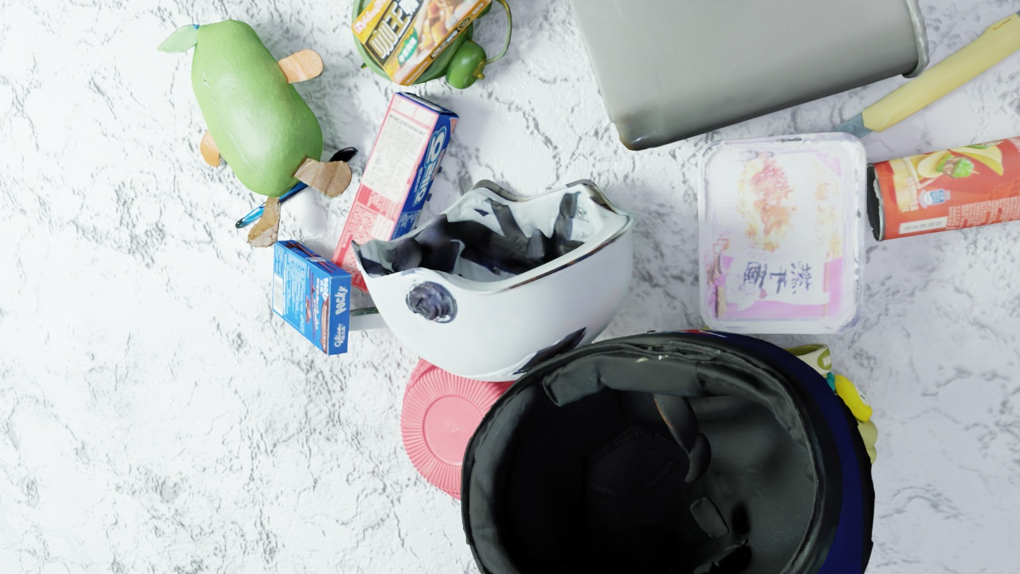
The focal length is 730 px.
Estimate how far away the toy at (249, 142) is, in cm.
77.8
